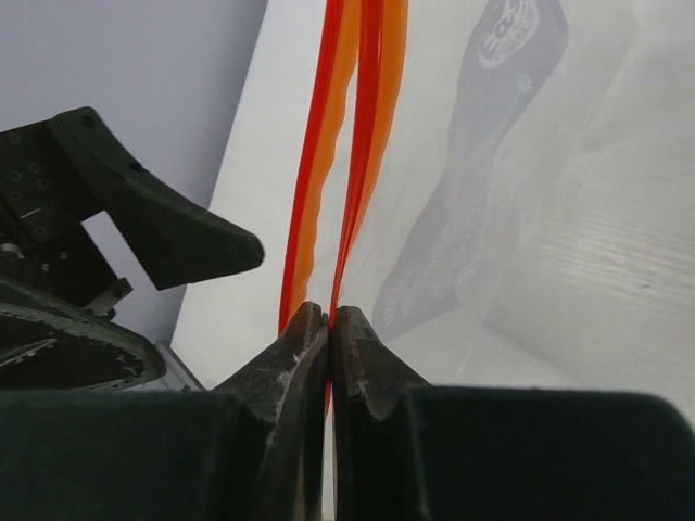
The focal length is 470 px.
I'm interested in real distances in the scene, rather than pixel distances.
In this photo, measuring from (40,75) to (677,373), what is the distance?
2.473 ft

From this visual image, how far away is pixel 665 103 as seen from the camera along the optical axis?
0.294 m

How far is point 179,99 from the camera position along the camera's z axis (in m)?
0.717

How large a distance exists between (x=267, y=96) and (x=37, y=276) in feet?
1.693

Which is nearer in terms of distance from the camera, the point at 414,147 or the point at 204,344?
the point at 414,147

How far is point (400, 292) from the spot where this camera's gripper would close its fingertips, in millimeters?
276

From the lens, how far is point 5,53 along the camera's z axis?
1.905ft

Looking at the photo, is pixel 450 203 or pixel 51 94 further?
pixel 51 94

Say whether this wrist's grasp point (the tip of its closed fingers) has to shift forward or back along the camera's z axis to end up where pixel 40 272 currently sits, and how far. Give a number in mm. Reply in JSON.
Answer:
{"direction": "forward", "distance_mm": 66}

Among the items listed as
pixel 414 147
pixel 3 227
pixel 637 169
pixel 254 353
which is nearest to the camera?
pixel 3 227

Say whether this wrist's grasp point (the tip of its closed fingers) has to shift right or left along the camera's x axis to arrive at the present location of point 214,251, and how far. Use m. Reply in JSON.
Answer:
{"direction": "left", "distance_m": 0.060}

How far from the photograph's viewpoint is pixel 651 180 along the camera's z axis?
0.292 meters

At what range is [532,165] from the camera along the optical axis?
0.351 meters

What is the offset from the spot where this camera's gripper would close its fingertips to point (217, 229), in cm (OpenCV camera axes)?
(-5.7, -3.2, 7.3)

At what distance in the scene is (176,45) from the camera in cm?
69.2

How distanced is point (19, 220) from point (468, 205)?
1.006 ft

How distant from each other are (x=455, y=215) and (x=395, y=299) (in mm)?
91

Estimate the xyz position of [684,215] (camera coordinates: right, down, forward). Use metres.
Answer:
(0.198, -0.027, 0.276)

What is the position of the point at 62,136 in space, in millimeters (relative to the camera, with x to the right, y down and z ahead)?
(-138, -60, 222)

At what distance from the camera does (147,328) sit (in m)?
0.773

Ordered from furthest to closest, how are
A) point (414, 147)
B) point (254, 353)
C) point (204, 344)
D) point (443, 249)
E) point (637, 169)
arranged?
point (204, 344)
point (254, 353)
point (414, 147)
point (443, 249)
point (637, 169)

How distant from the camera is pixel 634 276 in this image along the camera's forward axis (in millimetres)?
290

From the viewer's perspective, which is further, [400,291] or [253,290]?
[253,290]

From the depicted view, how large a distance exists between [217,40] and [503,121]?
0.533 m

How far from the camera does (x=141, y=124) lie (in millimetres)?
696

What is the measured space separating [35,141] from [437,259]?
0.294 m

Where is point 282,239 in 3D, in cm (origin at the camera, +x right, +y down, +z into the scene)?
(-8.0, -2.6, 57.8)
